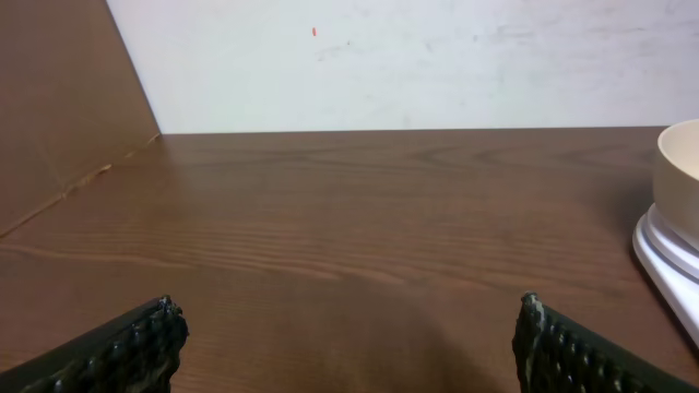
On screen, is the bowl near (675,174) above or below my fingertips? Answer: The bowl near (675,174) appears above the fingertips in the image.
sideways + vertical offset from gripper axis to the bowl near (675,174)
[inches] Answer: You'd move 9.1 inches right and 0.9 inches down.
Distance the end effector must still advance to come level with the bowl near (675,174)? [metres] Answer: 0.161 metres or so.
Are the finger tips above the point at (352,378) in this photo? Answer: Yes.
